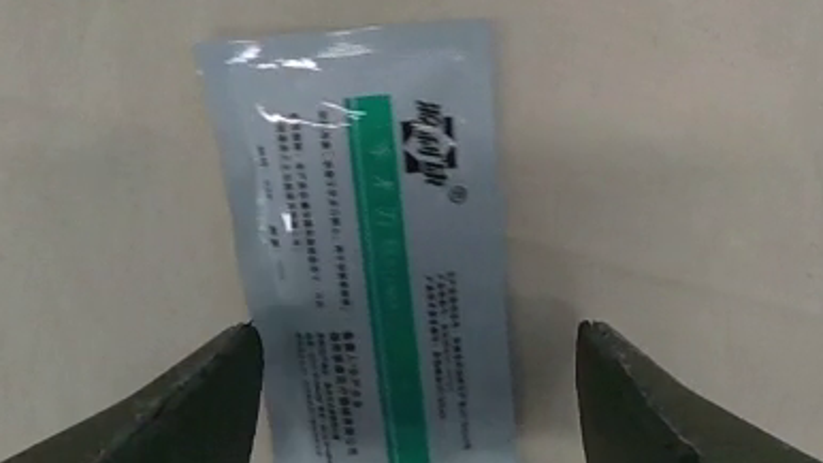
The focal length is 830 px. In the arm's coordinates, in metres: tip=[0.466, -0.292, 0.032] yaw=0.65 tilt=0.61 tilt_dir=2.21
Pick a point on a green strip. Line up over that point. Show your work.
Green strip: pixel (374, 146)
Spot straight below the gripper: (421, 324)
Error right in the image: about -0.008 m
Error up in the image: about 0.034 m
Image right, in the arm's axes = (cos(yaw), sin(yaw)) = (cos(0.65), sin(0.65)) = (0.796, 0.605)
Image up, in the arm's axes = (-sin(yaw), cos(yaw)) = (-0.605, 0.796)
Move = error right * image right + error up * image up = -0.008 * (0.796, 0.605) + 0.034 * (-0.605, 0.796) = (-0.027, 0.022) m
Target = tip + move = (0.466, -0.292) + (-0.027, 0.022) = (0.439, -0.270) m
Distance to move = sqrt((-0.027)^2 + 0.022^2) = 0.035 m
Lined up to begin with (within 0.02 m)? 0.035 >= 0.02, so no
